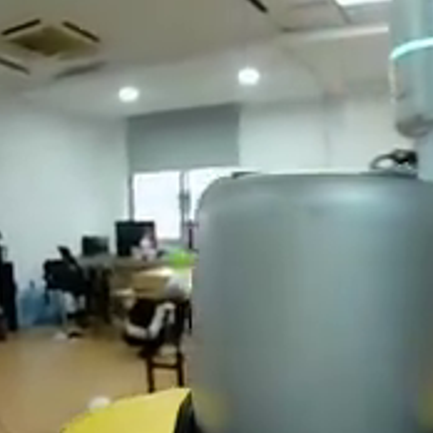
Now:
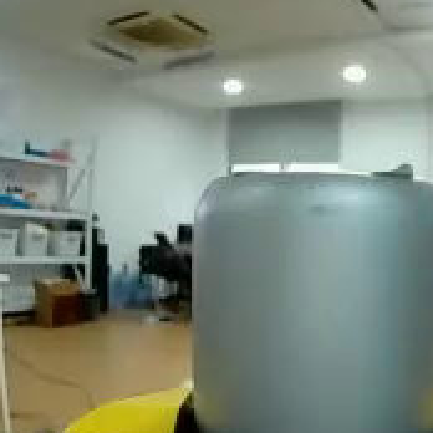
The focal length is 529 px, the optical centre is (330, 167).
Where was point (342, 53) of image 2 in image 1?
[235, 56]
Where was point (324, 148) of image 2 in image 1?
[224, 152]
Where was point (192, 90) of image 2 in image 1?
[87, 100]
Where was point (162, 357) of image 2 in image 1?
[72, 374]
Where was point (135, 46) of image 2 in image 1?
[28, 56]
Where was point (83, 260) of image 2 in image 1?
out of view
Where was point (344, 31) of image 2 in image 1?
[236, 33]
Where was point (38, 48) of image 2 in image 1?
out of view
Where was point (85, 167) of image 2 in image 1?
out of view
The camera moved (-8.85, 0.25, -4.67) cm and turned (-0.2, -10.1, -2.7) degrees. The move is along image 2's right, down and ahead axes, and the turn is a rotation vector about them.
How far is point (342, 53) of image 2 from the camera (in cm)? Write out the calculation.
Same point in image 1: (235, 56)
Lens distortion: small
Without the rotation = (235, 56) rotated by (0.2, 10.1, 2.7) degrees = (334, 54)
Disparity in x = 334 − 342 = -8 px, too small to triangulate
Estimated depth ≈ 457.1 cm
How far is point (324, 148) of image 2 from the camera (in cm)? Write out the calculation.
Same point in image 1: (224, 152)
Lens distortion: small
Without the rotation = (224, 152) rotated by (0.2, 10.1, 2.7) degrees = (319, 148)
Disparity in x = 319 − 324 = -5 px, too small to triangulate
Estimated depth ≈ 561.1 cm
